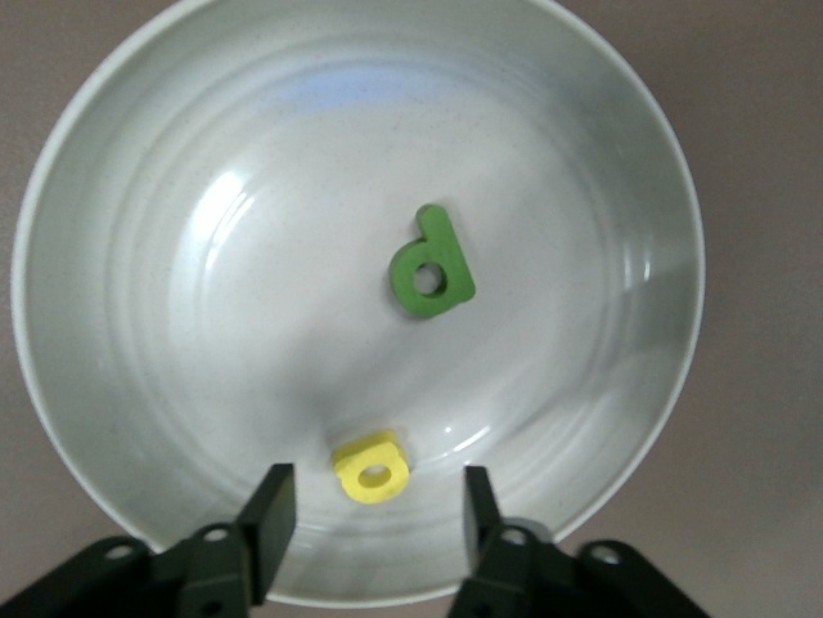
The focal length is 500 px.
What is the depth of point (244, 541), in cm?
11.7
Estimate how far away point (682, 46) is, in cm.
15.5
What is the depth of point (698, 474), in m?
0.215
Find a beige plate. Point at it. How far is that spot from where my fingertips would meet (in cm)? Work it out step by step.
Where the fingertips would meet: at (381, 492), depth ~ 16.4 cm
Beige plate: at (116, 424), depth ~ 15.1 cm
Ahead = object depth - fingertip depth = 15.1 - 16.4 = -1.3 cm
Right of the fingertips ~ -8.1 cm
Down from the fingertips ~ -2.5 cm
Total distance = sqrt(ahead**2 + right**2 + down**2) = sqrt((-1.3)**2 + (-8.1)**2 + (-2.5)**2) = 8.6 cm
